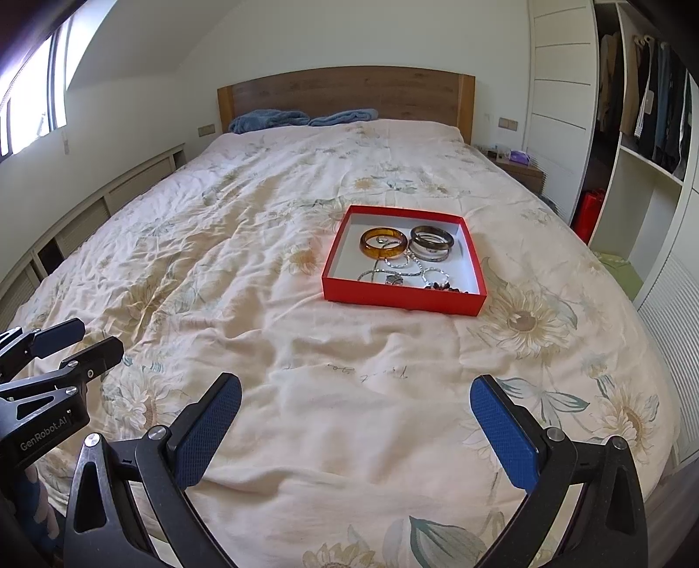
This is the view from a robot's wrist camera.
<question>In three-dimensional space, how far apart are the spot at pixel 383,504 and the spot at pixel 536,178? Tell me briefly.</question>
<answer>Around 199.8 cm.</answer>
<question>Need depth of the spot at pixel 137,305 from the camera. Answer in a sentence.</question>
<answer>The depth is 33.1 cm.</answer>
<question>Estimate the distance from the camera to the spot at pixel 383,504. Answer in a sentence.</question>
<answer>The spot at pixel 383,504 sits about 15.8 cm away.</answer>
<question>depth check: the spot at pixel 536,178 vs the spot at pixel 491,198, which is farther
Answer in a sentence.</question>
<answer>The more distant is the spot at pixel 536,178.</answer>
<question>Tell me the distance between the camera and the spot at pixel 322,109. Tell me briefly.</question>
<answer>153.6 cm, roughly.</answer>
